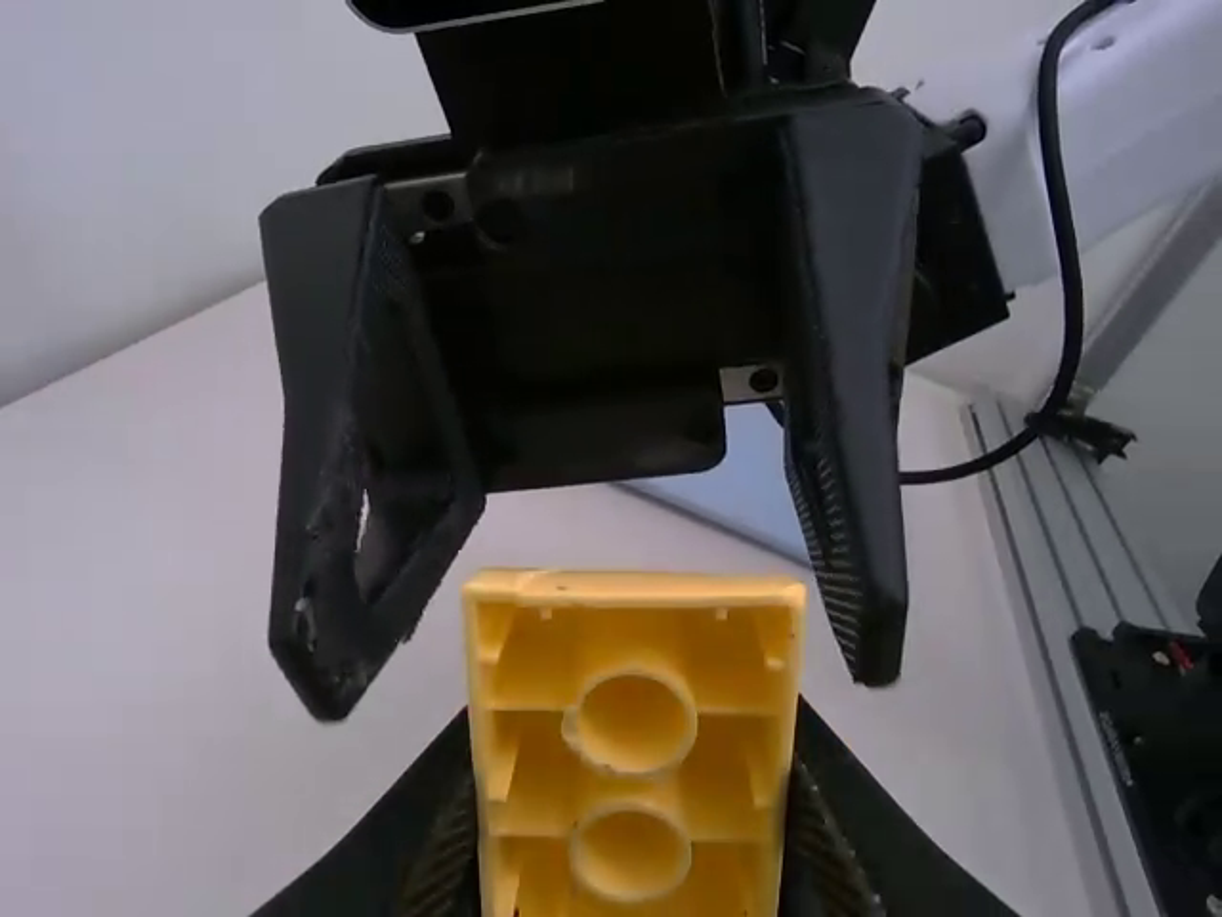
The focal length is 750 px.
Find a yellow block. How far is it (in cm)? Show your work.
Pixel: (634, 696)
Edges: (472, 743), (791, 743)
Apparent span = 791 - 472 = 319 px
Physical span: about 3.2 cm
Distance from the camera = focal length * physical span / apparent span = 750 * 3.2 / 319 = 7.5 cm
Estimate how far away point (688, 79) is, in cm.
13.0
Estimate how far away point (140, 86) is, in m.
0.457
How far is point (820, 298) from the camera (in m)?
0.091
